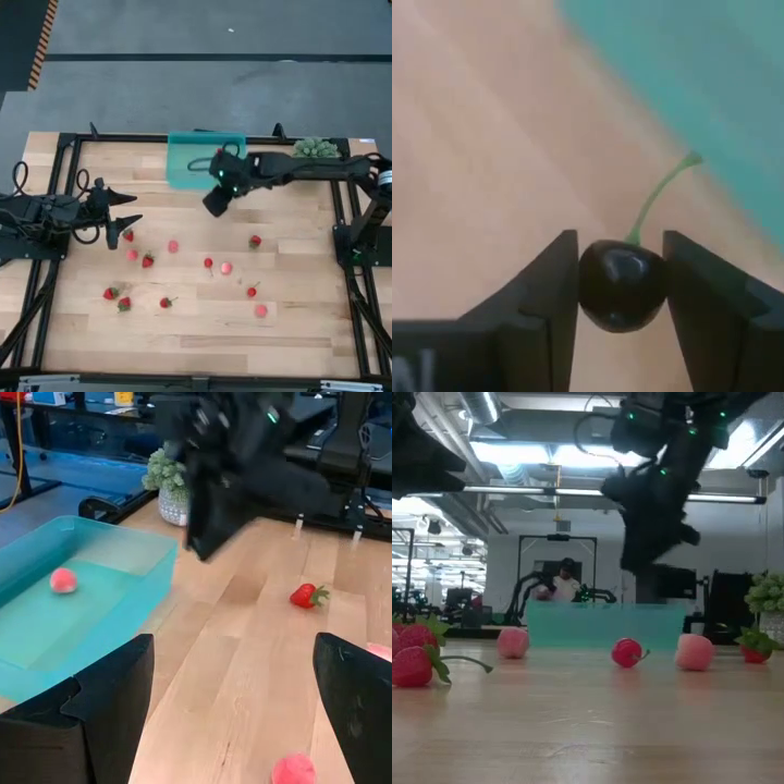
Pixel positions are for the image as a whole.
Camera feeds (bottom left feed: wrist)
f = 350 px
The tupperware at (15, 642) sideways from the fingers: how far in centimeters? I'd say 21 centimeters left.
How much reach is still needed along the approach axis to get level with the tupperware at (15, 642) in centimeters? 24 centimeters.
